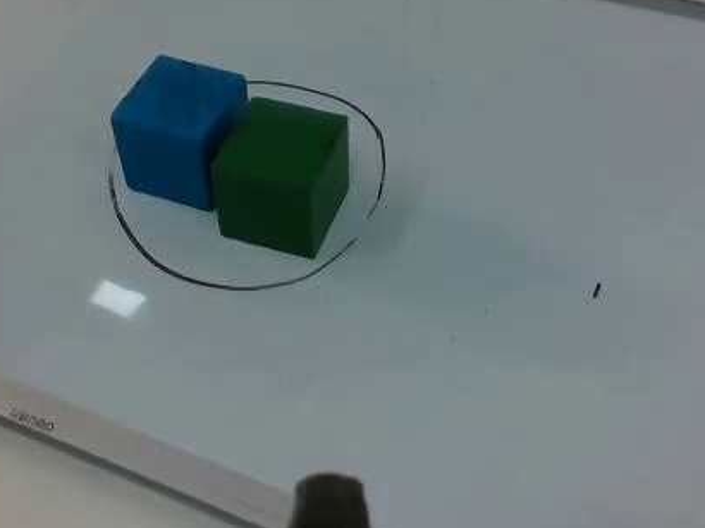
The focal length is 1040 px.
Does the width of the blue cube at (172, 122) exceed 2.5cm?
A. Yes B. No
A
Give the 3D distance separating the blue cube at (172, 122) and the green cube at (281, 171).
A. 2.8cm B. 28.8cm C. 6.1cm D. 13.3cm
C
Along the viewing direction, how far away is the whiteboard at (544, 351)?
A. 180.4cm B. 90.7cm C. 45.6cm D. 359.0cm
C
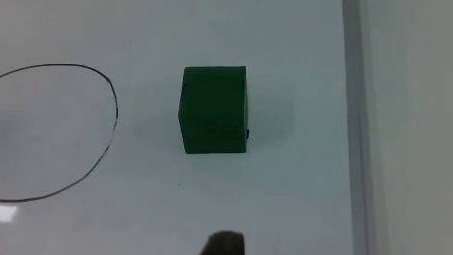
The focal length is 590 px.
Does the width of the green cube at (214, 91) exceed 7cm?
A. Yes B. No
B
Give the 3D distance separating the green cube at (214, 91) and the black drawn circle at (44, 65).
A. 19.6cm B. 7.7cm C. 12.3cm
A
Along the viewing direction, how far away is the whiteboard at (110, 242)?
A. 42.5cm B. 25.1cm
A
